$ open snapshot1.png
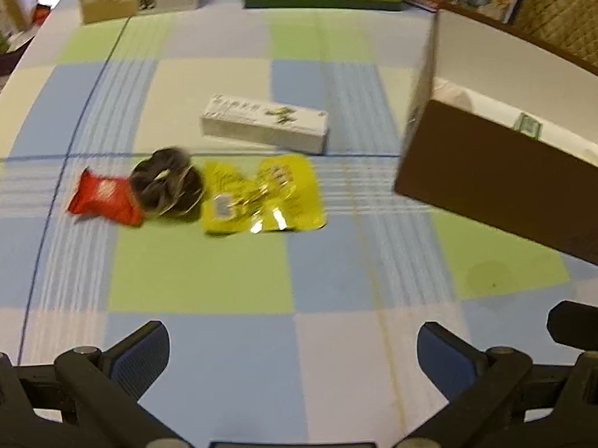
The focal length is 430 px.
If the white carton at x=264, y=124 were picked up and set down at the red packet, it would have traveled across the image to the left.
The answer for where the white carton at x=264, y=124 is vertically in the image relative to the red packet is up.
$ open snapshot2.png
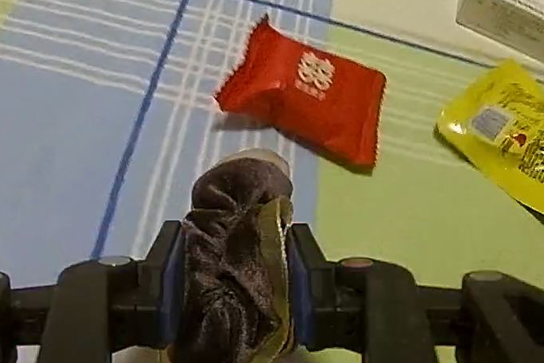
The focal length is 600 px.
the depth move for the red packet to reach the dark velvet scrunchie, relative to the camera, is closer
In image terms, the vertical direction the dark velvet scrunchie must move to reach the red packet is up.
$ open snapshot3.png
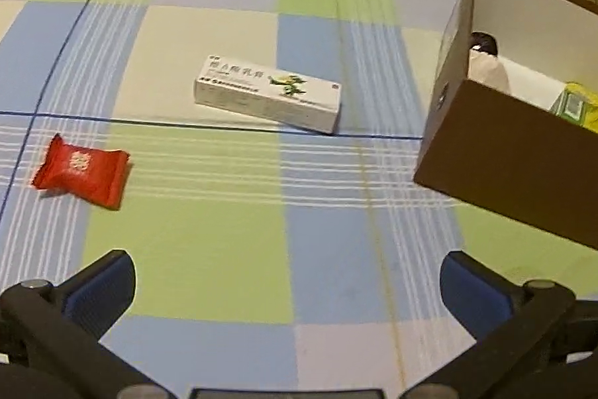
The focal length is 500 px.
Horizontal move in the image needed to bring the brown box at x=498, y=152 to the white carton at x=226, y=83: left.
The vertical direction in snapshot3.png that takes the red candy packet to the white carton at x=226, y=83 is up.
